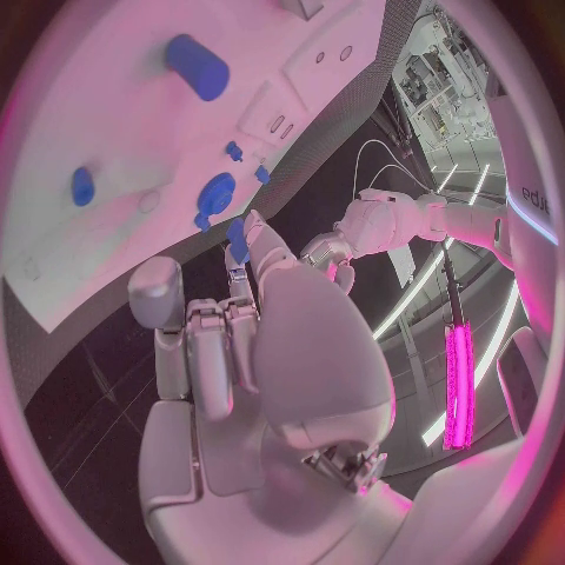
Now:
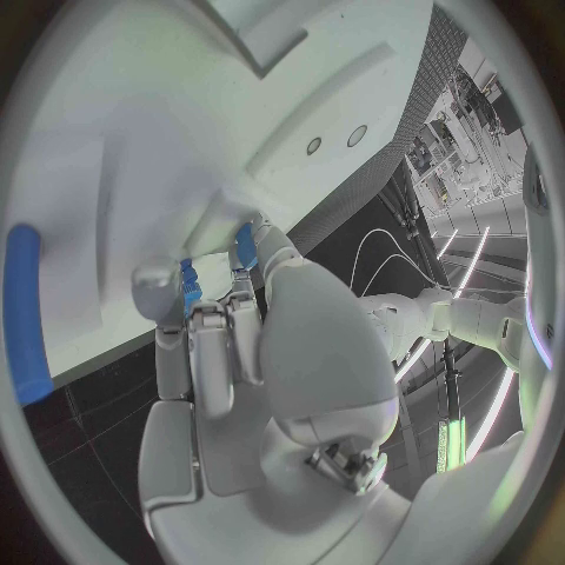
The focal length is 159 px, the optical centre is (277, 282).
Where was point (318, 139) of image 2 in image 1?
[322, 53]
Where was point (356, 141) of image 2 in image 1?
[345, 57]
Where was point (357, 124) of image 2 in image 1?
[345, 45]
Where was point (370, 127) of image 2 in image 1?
[354, 47]
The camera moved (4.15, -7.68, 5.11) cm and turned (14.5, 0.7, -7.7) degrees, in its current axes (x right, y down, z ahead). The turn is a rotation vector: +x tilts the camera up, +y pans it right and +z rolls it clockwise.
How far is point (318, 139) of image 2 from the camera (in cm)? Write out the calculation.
In image 1: (322, 53)
Lens distortion: too large to triangulate
Depth ≈ 8.6 cm
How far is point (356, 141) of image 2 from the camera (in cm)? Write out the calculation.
In image 1: (345, 57)
Lens distortion: too large to triangulate
Depth ≈ 11.0 cm
